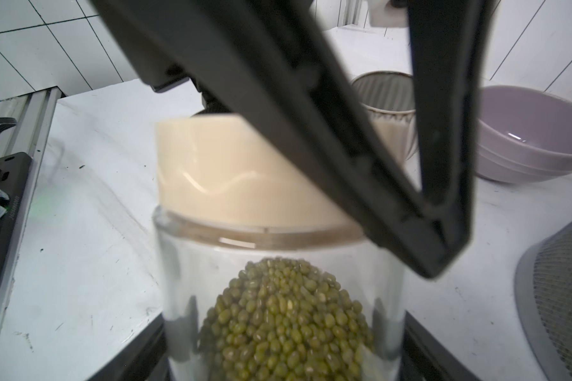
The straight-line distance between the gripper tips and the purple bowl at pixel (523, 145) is 25.1 centimetres.
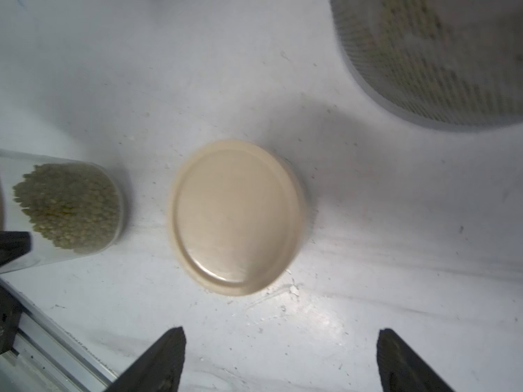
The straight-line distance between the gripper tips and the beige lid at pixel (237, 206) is 6.4 centimetres.
